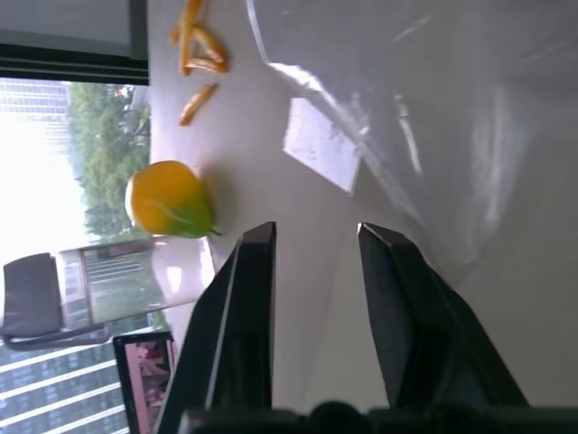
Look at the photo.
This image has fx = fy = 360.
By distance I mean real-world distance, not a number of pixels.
- measured distance the point at (227, 67) to the point at (256, 295): 7.6 inches
- depth reading for the point at (256, 295): 2.7 inches
- the point at (230, 75) to the point at (543, 85) dist: 7.3 inches
- line length the point at (231, 268) to the point at (554, 136): 2.7 inches
- depth reading for the point at (230, 75): 8.7 inches
